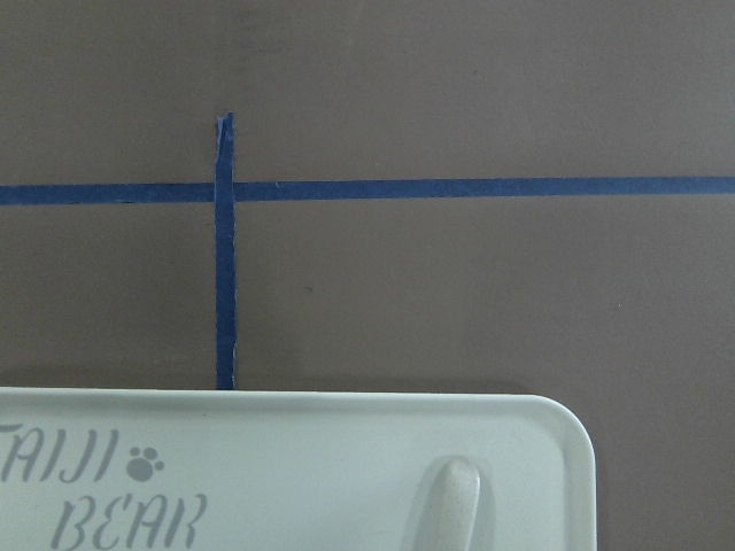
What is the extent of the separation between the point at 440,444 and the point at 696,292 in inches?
6.56

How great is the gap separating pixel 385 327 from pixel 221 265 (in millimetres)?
87

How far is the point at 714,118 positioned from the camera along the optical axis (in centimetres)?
30.9

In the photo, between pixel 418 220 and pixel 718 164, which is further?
pixel 718 164

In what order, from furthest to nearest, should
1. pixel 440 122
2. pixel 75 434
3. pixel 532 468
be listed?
pixel 440 122 → pixel 532 468 → pixel 75 434

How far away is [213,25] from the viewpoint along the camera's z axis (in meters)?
0.279

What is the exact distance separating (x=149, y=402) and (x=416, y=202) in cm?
16.3

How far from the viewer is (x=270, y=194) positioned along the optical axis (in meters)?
0.272

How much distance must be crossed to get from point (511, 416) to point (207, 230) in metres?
0.179

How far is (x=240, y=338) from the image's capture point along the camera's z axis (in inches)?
10.29

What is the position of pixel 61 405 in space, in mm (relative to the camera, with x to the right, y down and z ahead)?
(-140, 58, 243)

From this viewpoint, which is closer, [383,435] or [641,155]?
[383,435]

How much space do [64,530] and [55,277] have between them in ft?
0.380

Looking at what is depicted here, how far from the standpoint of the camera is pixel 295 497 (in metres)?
0.252

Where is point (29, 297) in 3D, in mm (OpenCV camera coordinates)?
(-160, 9, 252)

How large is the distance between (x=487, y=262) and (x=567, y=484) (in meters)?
0.119

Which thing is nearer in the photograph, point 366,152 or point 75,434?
point 75,434

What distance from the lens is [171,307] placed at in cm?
25.9

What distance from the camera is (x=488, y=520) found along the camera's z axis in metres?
0.262

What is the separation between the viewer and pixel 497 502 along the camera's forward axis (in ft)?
0.865

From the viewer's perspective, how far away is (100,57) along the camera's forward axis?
10.62 inches

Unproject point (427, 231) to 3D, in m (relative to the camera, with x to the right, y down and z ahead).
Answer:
(0.031, -0.025, 0.280)

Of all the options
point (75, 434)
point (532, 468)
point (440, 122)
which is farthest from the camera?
point (440, 122)
